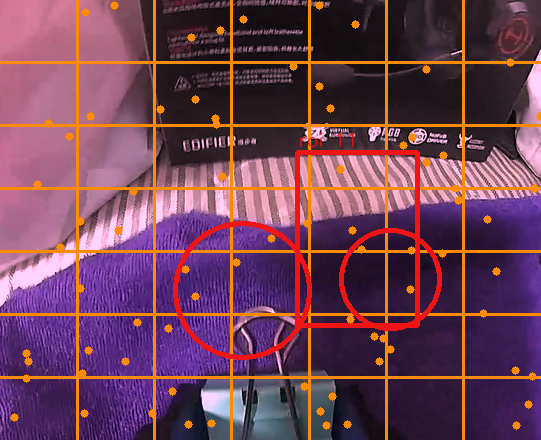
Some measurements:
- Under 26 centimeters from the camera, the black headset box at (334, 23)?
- yes
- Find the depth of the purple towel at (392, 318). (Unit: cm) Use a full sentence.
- Relative to the camera, the purple towel at (392, 318) sits at a depth of 13.3 centimeters.
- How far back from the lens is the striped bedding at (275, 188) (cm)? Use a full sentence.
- In this image, the depth of the striped bedding at (275, 188) is roughly 18.9 centimeters.
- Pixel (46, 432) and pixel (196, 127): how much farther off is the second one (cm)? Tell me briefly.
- Relative to pixel (46, 432), pixel (196, 127) is further back by 9.4 centimeters.
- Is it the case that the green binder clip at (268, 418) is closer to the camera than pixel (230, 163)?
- yes
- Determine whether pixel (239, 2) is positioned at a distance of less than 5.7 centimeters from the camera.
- no
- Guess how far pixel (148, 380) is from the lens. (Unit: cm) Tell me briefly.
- The depth of pixel (148, 380) is 11.0 centimeters.
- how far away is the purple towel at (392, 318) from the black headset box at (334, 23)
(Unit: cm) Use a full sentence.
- Between the black headset box at (334, 23) and the purple towel at (392, 318), the distance is 13.0 centimeters.
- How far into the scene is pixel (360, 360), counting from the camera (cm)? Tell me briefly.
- In camera coordinates, pixel (360, 360) has a depth of 12.2 centimeters.
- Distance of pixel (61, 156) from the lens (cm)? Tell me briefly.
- Pixel (61, 156) lies at roughly 13.2 centimeters from the camera.
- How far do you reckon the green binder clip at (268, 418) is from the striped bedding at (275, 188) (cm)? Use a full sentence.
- As the crow flies, the green binder clip at (268, 418) to the striped bedding at (275, 188) is 12.0 centimeters.
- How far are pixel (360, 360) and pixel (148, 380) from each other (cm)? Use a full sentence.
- A string stretched from pixel (360, 360) to pixel (148, 380) would measure 7.7 centimeters.
